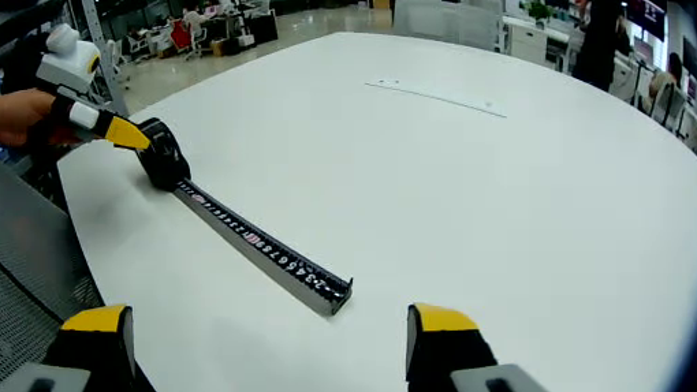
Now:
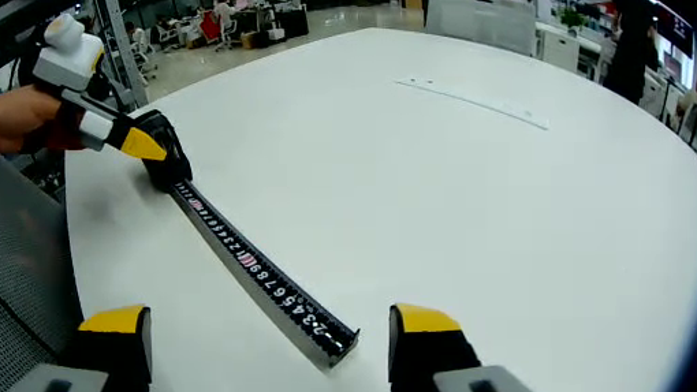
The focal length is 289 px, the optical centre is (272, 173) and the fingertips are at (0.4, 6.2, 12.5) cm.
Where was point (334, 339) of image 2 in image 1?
[332, 290]
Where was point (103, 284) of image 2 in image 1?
[120, 277]
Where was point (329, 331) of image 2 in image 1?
[327, 285]
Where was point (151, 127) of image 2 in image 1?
[152, 133]
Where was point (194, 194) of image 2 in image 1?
[195, 190]
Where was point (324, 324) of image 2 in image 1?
[324, 280]
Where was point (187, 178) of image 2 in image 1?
[187, 177]
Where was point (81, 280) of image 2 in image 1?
[97, 276]
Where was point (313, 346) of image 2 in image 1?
[317, 298]
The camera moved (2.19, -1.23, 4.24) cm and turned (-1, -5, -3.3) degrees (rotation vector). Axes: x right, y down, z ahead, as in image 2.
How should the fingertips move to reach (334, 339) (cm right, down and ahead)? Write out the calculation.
Same point in image 1: (332, 290)
Lens distortion: too large to triangulate
Depth by eye: about 14.8 cm
Right of the camera: about 3.6 cm
Down from the camera: about 9.8 cm
Offset = (right, down, depth) - fingertips = (3.6, 9.8, 14.8) - (0.4, 6.2, 12.5) = (3.2, 3.6, 2.3) cm
Is that point where the fingertips would close? no
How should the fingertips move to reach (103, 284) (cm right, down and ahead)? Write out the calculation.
Same point in image 1: (120, 277)
Lens distortion: too large to triangulate
Depth by eye: about 22.3 cm
Right of the camera: about -15.8 cm
Down from the camera: about 10.4 cm
Offset = (right, down, depth) - fingertips = (-15.8, 10.4, 22.3) - (0.4, 6.2, 12.5) = (-16.2, 4.2, 9.8) cm
Is that point where the fingertips would close? no
